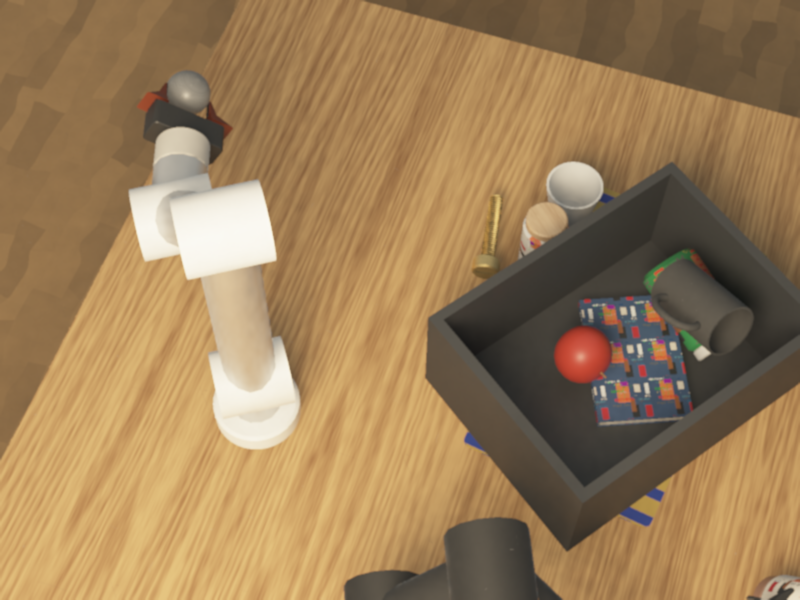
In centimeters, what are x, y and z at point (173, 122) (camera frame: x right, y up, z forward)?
(-27.3, 21.4, 170.4)

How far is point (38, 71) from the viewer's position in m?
3.218

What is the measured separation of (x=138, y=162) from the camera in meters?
3.097

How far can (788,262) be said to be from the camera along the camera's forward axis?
198.5cm

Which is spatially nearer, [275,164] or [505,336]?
[505,336]

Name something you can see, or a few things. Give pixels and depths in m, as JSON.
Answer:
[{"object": "ball", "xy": [189, 91], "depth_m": 1.745}, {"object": "cup", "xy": [574, 189], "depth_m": 2.008}]

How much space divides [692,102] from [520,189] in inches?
12.14

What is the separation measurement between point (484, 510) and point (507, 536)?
39.6 centimetres

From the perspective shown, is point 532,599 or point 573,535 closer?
point 532,599

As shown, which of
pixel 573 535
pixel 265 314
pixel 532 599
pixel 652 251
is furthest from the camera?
pixel 652 251

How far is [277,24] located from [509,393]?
718 mm

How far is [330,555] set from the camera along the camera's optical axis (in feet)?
5.814

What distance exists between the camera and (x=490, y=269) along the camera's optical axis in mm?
1942

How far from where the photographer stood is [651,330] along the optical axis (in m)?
1.909

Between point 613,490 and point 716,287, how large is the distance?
0.292 m

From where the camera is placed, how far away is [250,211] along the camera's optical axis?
1.420 meters

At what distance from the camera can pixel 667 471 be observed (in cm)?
178.5

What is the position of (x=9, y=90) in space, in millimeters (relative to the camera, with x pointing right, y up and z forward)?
(-883, 474, 3191)
